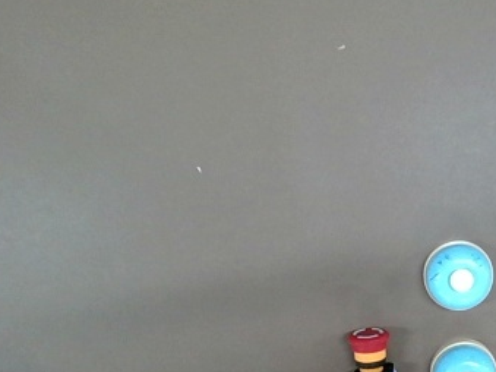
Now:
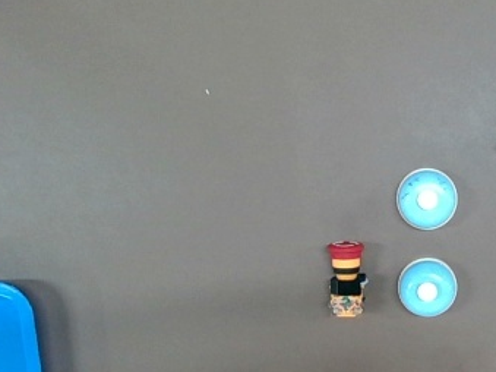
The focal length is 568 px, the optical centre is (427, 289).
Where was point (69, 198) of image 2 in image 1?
[47, 298]
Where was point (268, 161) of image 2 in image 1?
[273, 243]
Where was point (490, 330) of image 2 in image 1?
out of view
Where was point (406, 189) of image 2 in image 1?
[435, 268]
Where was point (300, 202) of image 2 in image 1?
[313, 287]
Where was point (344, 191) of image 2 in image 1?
[362, 271]
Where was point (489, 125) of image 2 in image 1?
out of view
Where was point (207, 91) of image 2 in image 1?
[198, 168]
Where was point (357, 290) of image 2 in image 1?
out of view
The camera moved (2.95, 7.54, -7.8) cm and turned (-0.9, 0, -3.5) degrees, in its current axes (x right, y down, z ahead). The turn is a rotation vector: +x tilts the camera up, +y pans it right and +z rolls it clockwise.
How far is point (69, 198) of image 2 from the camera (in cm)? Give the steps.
Same point in image 1: (47, 298)
Lens distortion: small
Corrected for the turn = (47, 298) rotated by (0.9, 0, 3.5) degrees = (47, 266)
Parallax in y = 266 - 198 = 68 px
Pixels from centre = 266 - 289 = -23 px
Depth = (focal length * move down - pixels from centre * move ahead) / parallax = (568 * 7.54 - (-23) * (-7.8)) / 68 = (4282.72 - 179.4) / 68 = 4103.32 / 68 = 60.3 cm
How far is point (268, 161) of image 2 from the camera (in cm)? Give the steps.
Same point in image 1: (273, 243)
Lens distortion: small
Corrected for the turn = (273, 243) rotated by (0.9, 0, 3.5) degrees = (276, 225)
Parallax in y = 225 - 161 = 64 px
Pixels from centre = 225 - 289 = -64 px
Depth = (focal length * move down - pixels from centre * move ahead) / parallax = (568 * 7.54 - (-64) * (-7.8)) / 64 = (4282.72 - 499.2) / 64 = 3783.52 / 64 = 59.1 cm
